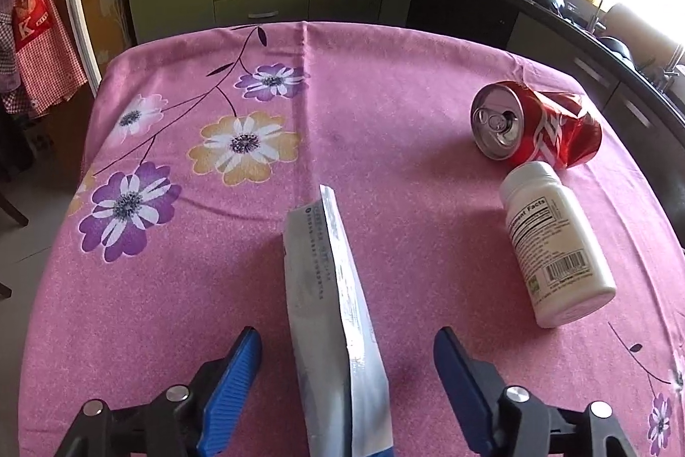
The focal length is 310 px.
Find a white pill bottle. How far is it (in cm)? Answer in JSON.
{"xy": [553, 245], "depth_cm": 11.9}
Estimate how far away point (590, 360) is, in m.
0.129
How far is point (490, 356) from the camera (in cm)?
12.7
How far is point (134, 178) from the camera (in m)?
0.157
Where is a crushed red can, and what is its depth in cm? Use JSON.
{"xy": [533, 124], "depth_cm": 15.2}
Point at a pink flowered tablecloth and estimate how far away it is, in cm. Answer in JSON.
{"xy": [374, 91], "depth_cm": 22.6}
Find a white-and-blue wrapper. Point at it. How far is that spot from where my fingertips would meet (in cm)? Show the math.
Where the fingertips would meet: pixel (346, 336), depth ≈ 13.1 cm
White-and-blue wrapper: pixel (331, 328), depth ≈ 10.5 cm
Forward = object depth - fingertip depth = 10.5 - 13.1 = -2.6 cm
Right of the fingertips ≈ -0.5 cm
Down from the fingertips ≈ -1.0 cm
Distance = sqrt(forward^2 + right^2 + down^2) = sqrt((-2.6)^2 + (-0.5)^2 + (-1.0)^2) = 2.8 cm
